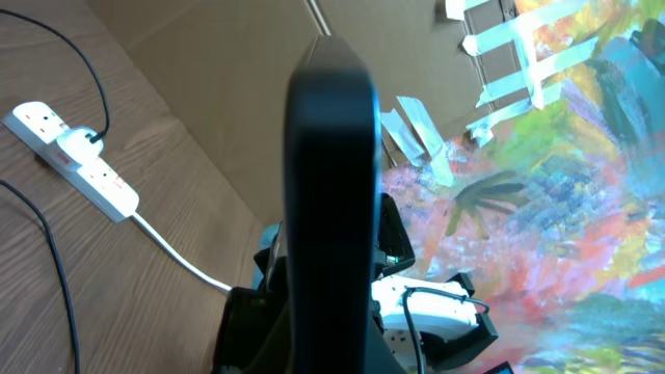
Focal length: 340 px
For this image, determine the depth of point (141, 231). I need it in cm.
Approximately 58.8 cm.
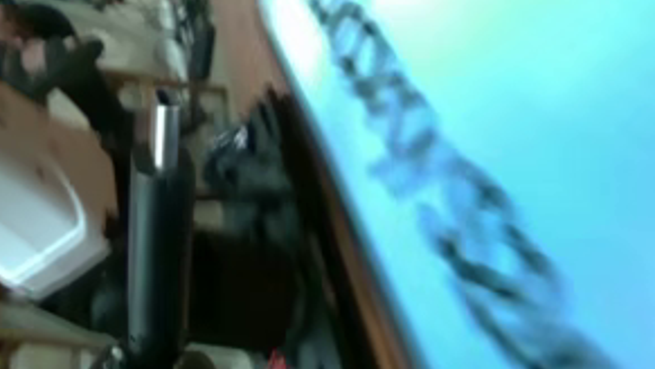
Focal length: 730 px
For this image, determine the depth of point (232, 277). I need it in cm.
Approximately 36.9 cm.
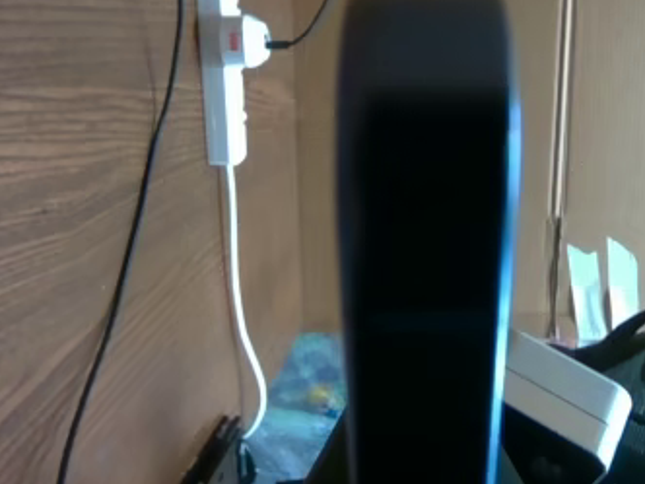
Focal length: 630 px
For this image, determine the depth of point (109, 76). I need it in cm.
Approximately 47.9 cm.
